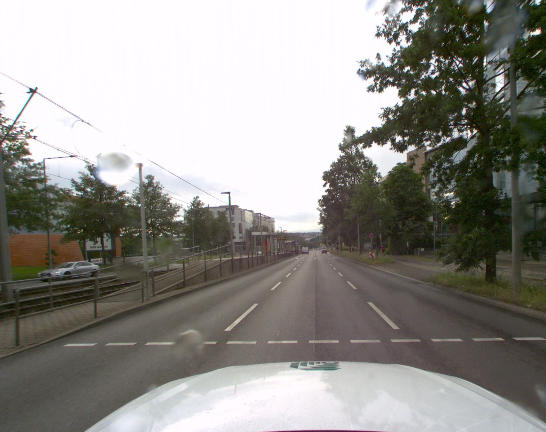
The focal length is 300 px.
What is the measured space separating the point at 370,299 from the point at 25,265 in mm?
46776

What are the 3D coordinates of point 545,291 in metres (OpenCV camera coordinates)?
(6.60, 1.77, 6.38)

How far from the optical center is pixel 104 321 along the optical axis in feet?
23.0

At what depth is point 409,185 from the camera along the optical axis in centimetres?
4154

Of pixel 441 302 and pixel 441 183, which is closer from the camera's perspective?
pixel 441 302

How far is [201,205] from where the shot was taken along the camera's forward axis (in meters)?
71.2

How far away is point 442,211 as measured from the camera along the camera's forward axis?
11.0 m

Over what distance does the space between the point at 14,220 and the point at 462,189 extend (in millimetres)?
30881

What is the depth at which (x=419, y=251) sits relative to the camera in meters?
38.4

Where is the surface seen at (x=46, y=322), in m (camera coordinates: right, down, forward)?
(-4.94, 2.36, 7.14)

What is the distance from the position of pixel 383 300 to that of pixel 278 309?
3.23 m

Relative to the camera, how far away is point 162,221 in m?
50.5

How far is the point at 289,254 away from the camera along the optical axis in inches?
2400

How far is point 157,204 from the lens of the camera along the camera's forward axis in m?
48.9

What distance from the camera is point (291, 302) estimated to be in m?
8.66

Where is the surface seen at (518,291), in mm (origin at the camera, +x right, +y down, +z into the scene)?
(6504, 1945, 7076)

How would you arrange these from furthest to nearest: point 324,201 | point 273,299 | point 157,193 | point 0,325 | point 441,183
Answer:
point 157,193 → point 324,201 → point 441,183 → point 273,299 → point 0,325

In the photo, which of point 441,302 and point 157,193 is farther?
point 157,193

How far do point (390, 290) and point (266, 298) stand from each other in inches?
181

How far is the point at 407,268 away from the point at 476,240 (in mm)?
12862

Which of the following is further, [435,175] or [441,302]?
[435,175]

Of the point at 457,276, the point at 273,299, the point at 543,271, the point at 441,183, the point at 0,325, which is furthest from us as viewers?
the point at 543,271

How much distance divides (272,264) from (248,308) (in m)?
24.8
